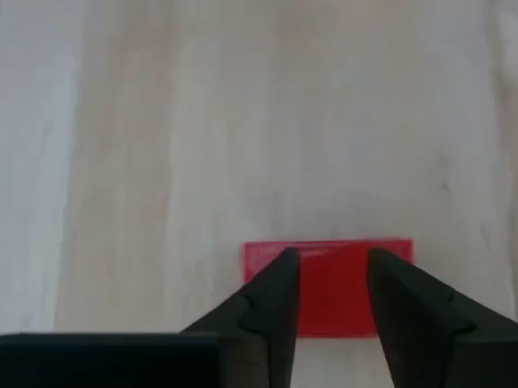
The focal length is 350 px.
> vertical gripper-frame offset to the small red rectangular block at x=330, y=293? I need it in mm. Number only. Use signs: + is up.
-18
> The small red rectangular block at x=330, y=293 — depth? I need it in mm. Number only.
122
